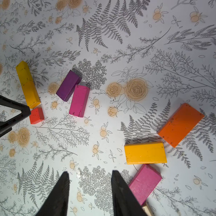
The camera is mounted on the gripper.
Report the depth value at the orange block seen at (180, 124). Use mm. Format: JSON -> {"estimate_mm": 203}
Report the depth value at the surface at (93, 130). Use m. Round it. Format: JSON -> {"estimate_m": 0.25}
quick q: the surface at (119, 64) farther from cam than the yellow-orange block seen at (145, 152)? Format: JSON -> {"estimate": true}
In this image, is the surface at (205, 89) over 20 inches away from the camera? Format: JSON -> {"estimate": false}
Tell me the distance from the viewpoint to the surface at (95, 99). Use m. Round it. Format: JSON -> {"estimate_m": 0.25}
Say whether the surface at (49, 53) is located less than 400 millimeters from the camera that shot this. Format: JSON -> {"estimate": true}
